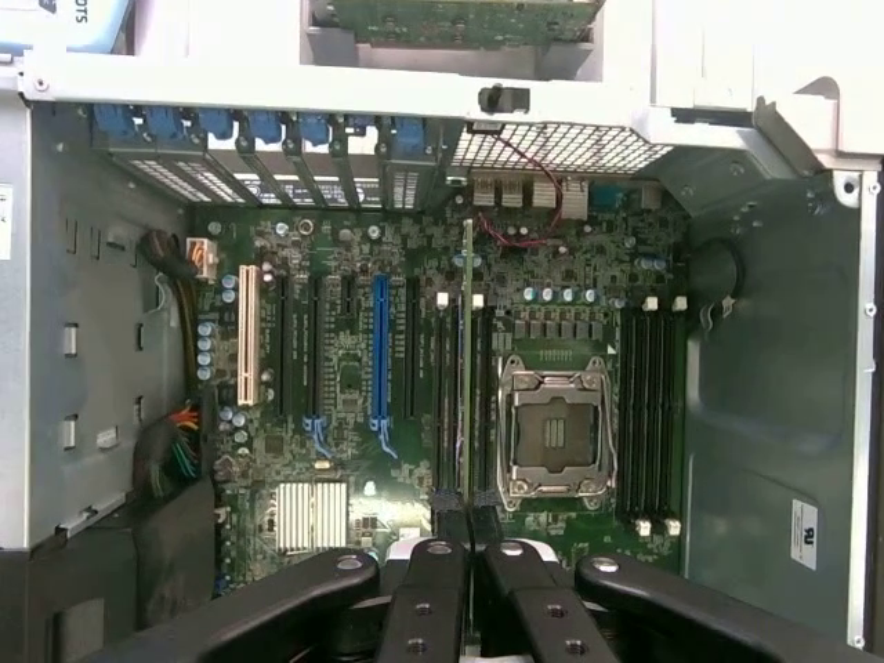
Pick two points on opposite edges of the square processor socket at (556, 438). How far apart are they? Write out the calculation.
True size ~ 8.4 cm
Edge pixels: (556, 370), (556, 496)
Apparent size = 496 - 370 = 126 px
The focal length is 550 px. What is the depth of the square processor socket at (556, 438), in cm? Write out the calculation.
Depth = focal length * true size / apparent size = 550 * 8.4 / 126 = 36.7 cm
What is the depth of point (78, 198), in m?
0.22
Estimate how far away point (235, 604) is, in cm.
8.4
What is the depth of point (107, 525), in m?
0.23
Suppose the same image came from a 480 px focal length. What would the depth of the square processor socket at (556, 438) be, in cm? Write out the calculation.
Depth = focal length * true size / apparent size = 480 * 8.4 / 126 = 32.0 cm
